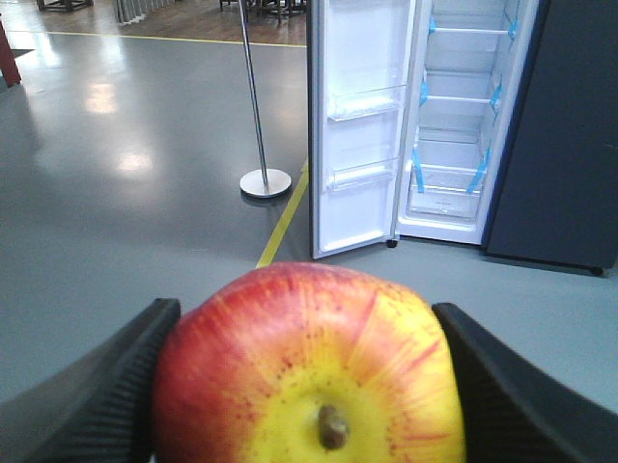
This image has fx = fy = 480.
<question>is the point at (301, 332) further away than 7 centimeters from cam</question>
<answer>yes</answer>
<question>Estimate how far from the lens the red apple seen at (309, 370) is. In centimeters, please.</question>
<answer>9.3 centimeters</answer>
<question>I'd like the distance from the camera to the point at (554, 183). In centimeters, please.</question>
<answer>172.7 centimeters</answer>
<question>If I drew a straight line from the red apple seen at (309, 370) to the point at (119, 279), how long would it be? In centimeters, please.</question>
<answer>201.3 centimeters</answer>
